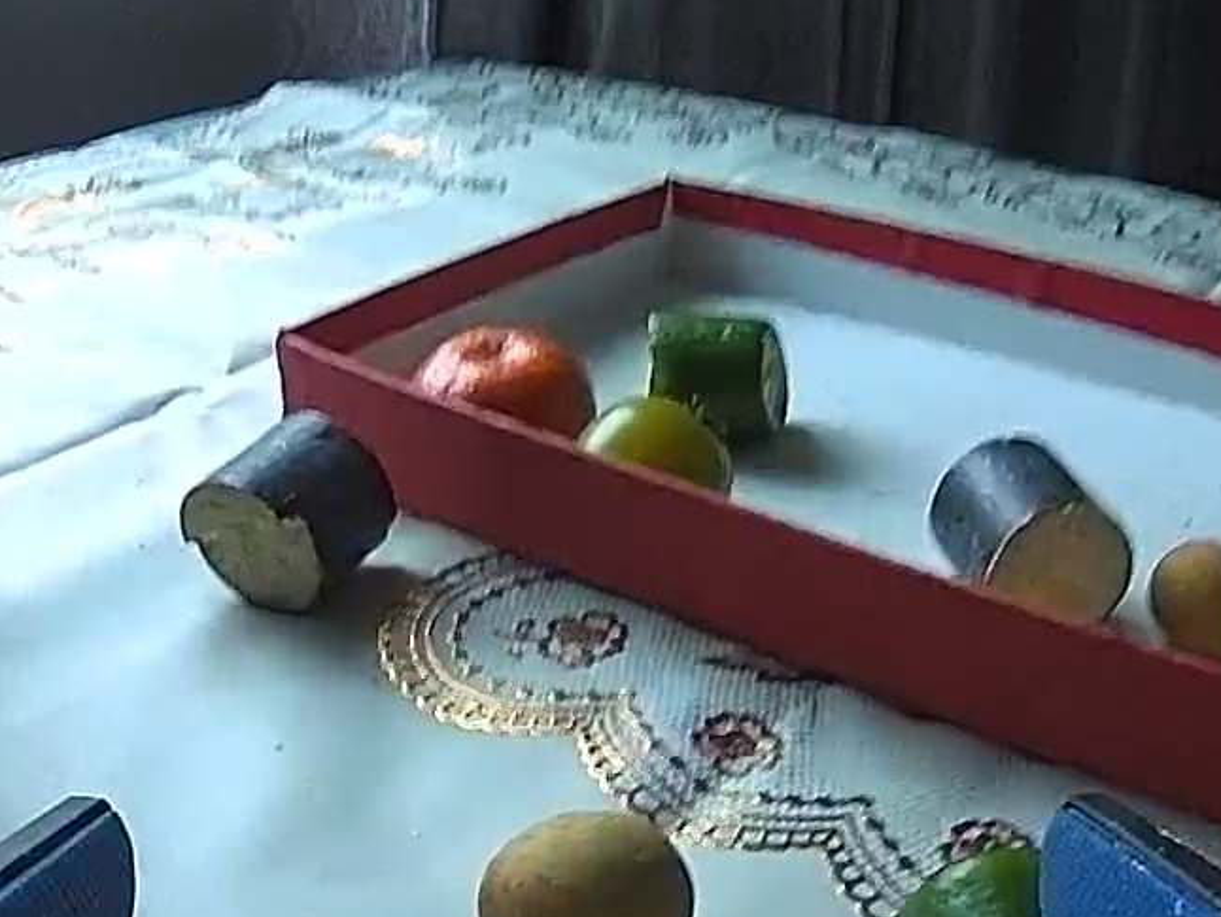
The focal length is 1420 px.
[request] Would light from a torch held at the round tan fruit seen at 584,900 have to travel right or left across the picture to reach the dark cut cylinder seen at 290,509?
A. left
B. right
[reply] A.
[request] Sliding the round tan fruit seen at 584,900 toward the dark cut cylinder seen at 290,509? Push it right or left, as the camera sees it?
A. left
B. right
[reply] A.
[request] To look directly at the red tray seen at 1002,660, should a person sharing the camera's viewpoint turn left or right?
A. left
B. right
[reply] B.
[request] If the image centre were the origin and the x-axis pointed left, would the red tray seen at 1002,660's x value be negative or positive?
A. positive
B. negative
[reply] B.
